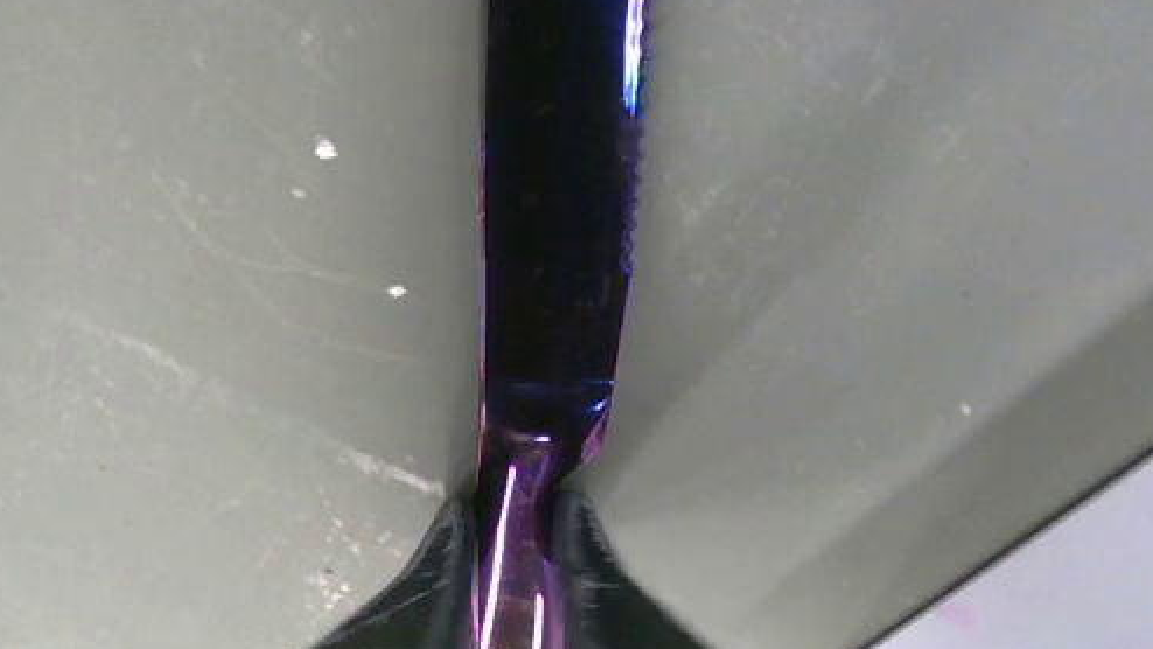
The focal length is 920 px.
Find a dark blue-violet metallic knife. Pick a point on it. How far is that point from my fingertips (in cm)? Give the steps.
Where the fingertips would meet: at (520, 512), depth ≈ 14.9 cm
Dark blue-violet metallic knife: at (568, 1), depth ≈ 9.9 cm
Ahead = object depth - fingertip depth = 9.9 - 14.9 = -5.0 cm
Right of the fingertips ≈ 0.6 cm
Down from the fingertips ≈ -6.2 cm
Straight-line distance = sqrt(ahead^2 + right^2 + down^2) = sqrt((-5.0)^2 + 0.6^2 + (-6.2)^2) = 8.0 cm
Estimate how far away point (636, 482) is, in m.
0.146
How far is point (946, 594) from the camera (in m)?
0.166
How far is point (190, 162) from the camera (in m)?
0.111
